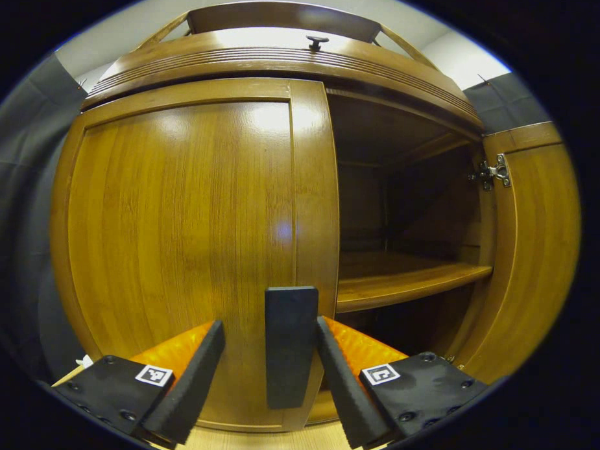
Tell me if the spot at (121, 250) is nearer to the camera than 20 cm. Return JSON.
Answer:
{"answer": true}
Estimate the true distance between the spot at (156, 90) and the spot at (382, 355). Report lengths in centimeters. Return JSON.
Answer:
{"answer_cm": 29.3}
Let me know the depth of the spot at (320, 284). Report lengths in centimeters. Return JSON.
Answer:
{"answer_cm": 15.3}
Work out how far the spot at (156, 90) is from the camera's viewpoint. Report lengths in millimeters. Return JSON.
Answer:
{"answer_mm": 125}
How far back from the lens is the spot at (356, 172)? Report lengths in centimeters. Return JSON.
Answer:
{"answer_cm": 52.3}
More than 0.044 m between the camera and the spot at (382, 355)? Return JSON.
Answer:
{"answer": true}
